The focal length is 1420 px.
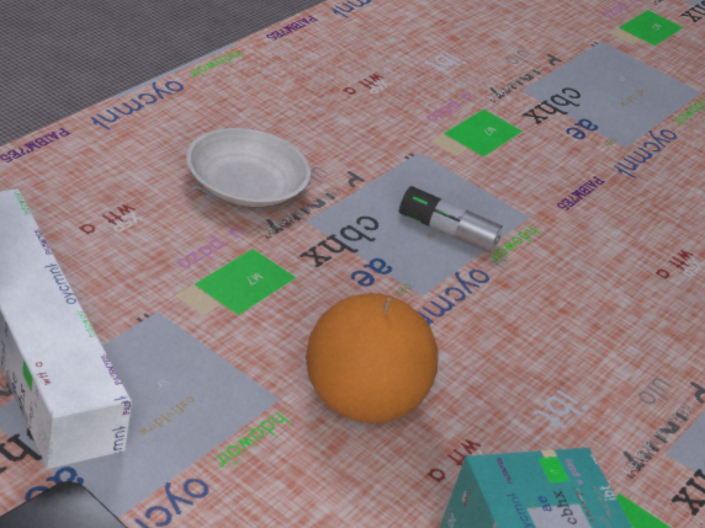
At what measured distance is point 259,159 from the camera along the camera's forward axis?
100.0cm

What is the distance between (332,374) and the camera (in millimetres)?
787

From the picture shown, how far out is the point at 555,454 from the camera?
73.5 centimetres

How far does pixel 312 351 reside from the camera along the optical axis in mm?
800

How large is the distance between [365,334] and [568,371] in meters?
0.174

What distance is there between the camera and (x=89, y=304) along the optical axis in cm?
85.5

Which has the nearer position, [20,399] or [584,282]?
[20,399]

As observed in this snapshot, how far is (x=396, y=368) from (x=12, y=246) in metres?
0.236

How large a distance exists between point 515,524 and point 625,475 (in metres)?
0.164

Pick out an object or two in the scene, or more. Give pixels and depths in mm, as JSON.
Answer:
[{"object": "box", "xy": [47, 342], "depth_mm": 765}, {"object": "bowl", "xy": [248, 166], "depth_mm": 993}, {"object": "battery", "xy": [450, 219], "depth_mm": 971}]

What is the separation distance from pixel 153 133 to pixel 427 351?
31.6cm

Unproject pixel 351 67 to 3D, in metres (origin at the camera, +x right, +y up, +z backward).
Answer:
(-0.001, 0.158, -1.135)

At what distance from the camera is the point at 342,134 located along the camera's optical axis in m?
1.056

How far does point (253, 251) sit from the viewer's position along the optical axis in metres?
0.927

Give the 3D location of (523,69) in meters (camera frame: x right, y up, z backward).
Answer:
(0.142, 0.162, -1.187)

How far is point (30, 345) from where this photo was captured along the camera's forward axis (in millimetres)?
760
